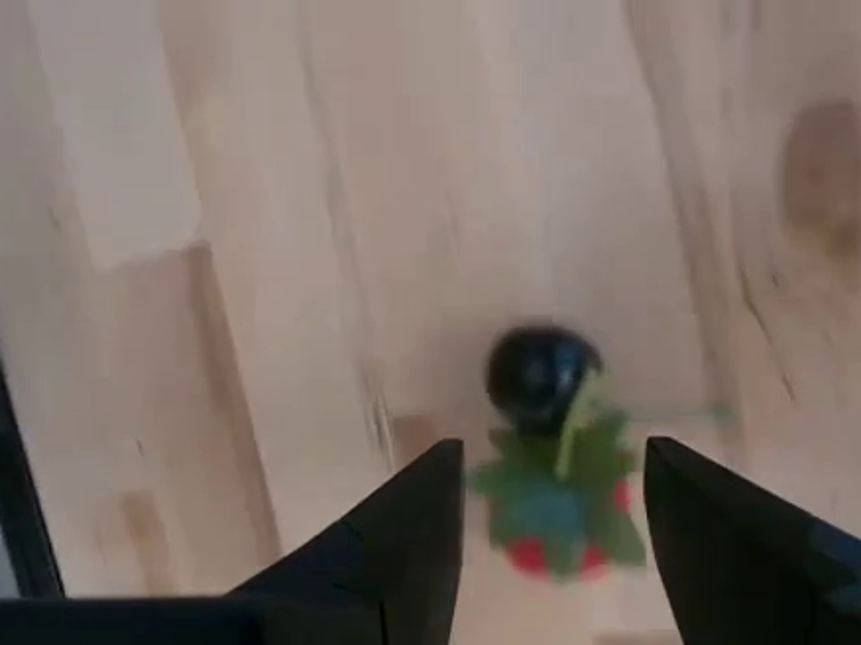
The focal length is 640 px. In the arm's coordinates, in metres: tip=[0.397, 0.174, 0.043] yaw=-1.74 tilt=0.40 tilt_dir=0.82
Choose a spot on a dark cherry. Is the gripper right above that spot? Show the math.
Dark cherry: at (543, 356)
Where the gripper would land: (607, 409)
Offset right in the picture ~ -0.013 m
Offset up in the picture ~ 0.013 m
Picture right, in the arm's axes = (cos(yaw), sin(yaw)) = (cos(-1.74), sin(-1.74)) = (-0.168, -0.986)
Picture up, in the arm's axes = (-sin(yaw), cos(yaw)) = (0.986, -0.168)
Move = offset right * picture right + offset up * picture up = -0.013 * (-0.168, -0.986) + 0.013 * (0.986, -0.168) = (0.015, 0.011) m
Target = tip + move = (0.397, 0.174) + (0.015, 0.011) = (0.412, 0.185) m
Length of the move = sqrt(0.015**2 + 0.011**2) = 0.019 m
Lined up (within 0.02 m)? 0.019 < 0.02, so yes
